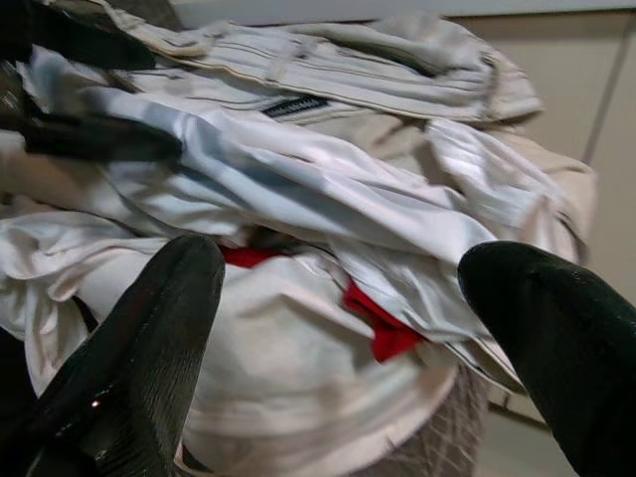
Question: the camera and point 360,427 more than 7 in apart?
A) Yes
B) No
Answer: A) Yes

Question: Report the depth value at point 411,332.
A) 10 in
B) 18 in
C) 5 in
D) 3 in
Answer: A) 10 in

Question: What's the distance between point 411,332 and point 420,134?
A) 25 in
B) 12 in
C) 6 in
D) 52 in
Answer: C) 6 in

